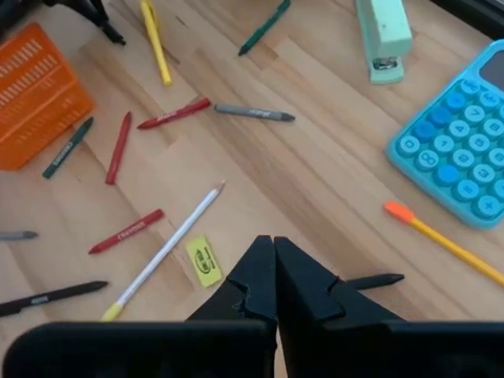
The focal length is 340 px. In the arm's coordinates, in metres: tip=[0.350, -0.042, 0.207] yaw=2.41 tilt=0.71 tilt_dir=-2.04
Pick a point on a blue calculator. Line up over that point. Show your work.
Blue calculator: pixel (482, 145)
Where the gripper would land: (307, 285)
Error right in the picture: about 0.156 m
Error up in the picture: about 0.112 m
Picture right, in the arm's axes = (cos(yaw), sin(yaw)) = (cos(2.41), sin(2.41)) = (-0.744, 0.668)
Picture up, in the arm's axes = (-sin(yaw), cos(yaw)) = (-0.668, -0.744)
Move = error right * picture right + error up * picture up = 0.156 * (-0.744, 0.668) + 0.112 * (-0.668, -0.744) = (-0.191, 0.021) m
New position = tip + move = (0.350, -0.042) + (-0.191, 0.021) = (0.159, -0.021) m
Length of the move = sqrt((-0.191)^2 + 0.021^2) = 0.192 m
Lined up before the move (within 0.02 m)? 0.192 >= 0.02, so no
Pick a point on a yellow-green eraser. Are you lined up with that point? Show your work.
Yellow-green eraser: pixel (202, 257)
Where the gripper would land: (307, 285)
Error right in the picture: about -0.097 m
Error up in the picture: about 0.027 m
Picture right, in the arm's axes = (cos(yaw), sin(yaw)) = (cos(2.41), sin(2.41)) = (-0.744, 0.668)
Picture up, in the arm's axes = (-sin(yaw), cos(yaw)) = (-0.668, -0.744)
Move = error right * picture right + error up * picture up = -0.097 * (-0.744, 0.668) + 0.027 * (-0.668, -0.744) = (0.054, -0.085) m
New position = tip + move = (0.350, -0.042) + (0.054, -0.085) = (0.404, -0.127) m
Length of the move = sqrt(0.054^2 + (-0.085)^2) = 0.101 m
Lined up (within 0.02 m)? 0.101 >= 0.02, so no
